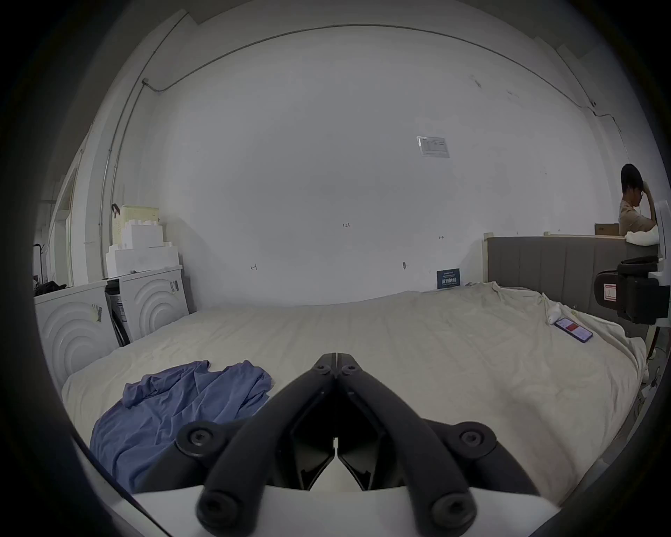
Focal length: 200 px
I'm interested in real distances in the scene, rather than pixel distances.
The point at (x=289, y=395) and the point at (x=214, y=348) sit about 0.758 meters from each other.
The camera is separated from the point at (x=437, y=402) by 0.314 meters.
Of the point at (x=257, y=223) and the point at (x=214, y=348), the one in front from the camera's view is the point at (x=214, y=348).
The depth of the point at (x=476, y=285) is 1.041 meters.
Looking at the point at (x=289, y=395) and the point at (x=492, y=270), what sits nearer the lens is the point at (x=289, y=395).
